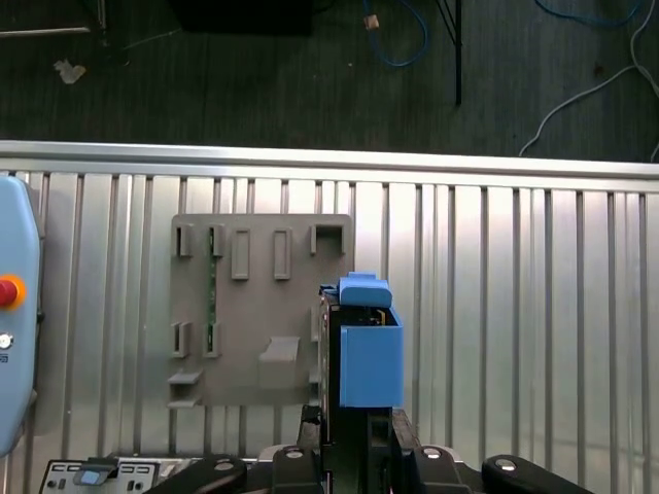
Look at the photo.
closer to camera (the disk near x=366, y=355 vs the pendant near x=11, y=308):
disk
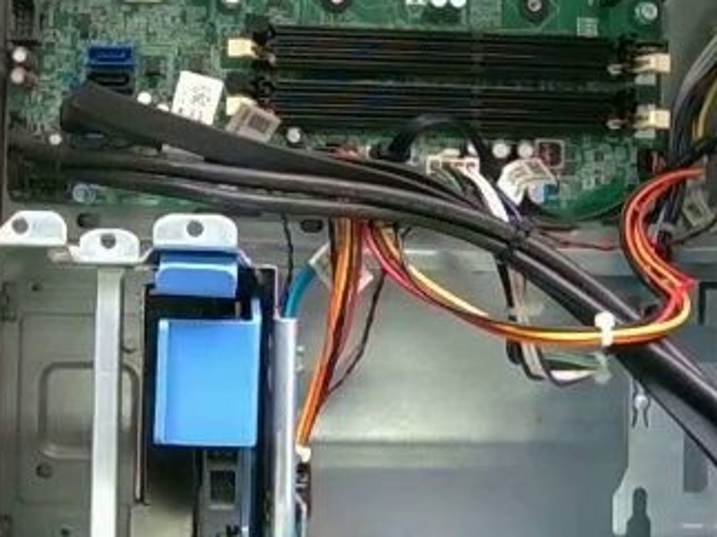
closer to camera (the disk near x=205, y=382 vs the spot at pixel x=316, y=300):
disk near x=205, y=382
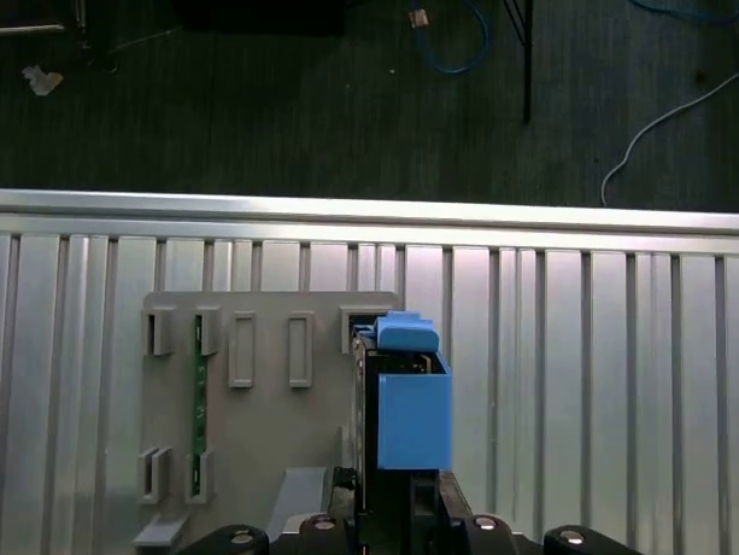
closer to camera (the spot at pixel x=725, y=120 vs the disk near x=412, y=415):
disk near x=412, y=415
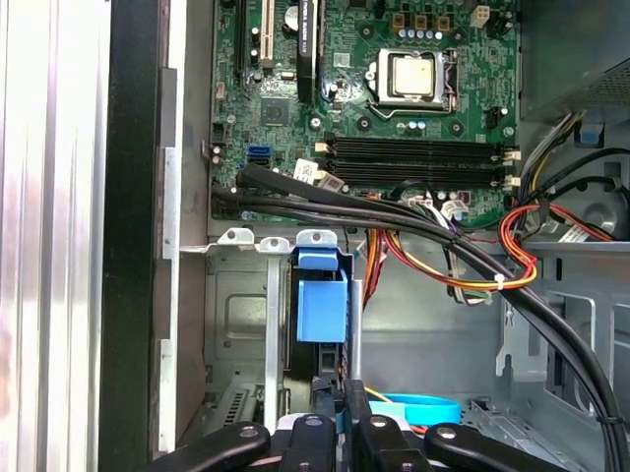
closer to camera (the spot at pixel x=116, y=322 vs the spot at pixel x=15, y=208):
spot at pixel x=116, y=322
